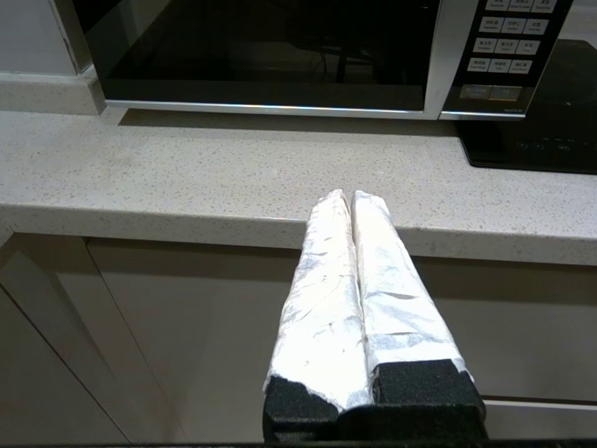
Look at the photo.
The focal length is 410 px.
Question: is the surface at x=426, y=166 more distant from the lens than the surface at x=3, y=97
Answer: no

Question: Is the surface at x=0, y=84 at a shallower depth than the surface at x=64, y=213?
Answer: no

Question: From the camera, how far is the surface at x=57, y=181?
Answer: 0.428 meters

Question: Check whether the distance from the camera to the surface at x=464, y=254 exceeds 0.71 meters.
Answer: no

